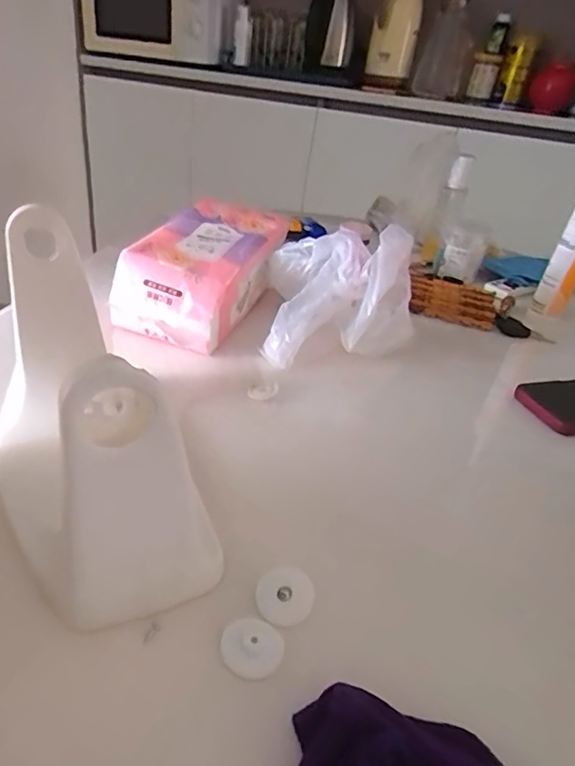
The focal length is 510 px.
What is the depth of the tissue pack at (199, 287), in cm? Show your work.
Edges: (217, 201), (170, 344)
Real span ≈ 18.9 cm
Span in pixels = √((217 - 170)² + (344 - 201)²) = 151 px
Distance from the camera = focal length · real span / span in pixels = 510 · 18.9 / 151 = 63.8 cm
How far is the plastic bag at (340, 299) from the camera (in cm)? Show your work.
Edges: (270, 285), (410, 285)
Real span ≈ 16.1 cm
Span in pixels = 410 - 270 = 140 px
Distance from the camera = focal length · real span / span in pixels = 510 · 16.1 / 140 = 58.6 cm
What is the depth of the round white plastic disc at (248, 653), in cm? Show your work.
Edges: (219, 648), (284, 648)
Real span ≈ 3.8 cm
Span in pixels = 284 - 219 = 65 px
Distance from the camera = focal length · real span / span in pixels = 510 · 3.8 / 65 = 29.8 cm
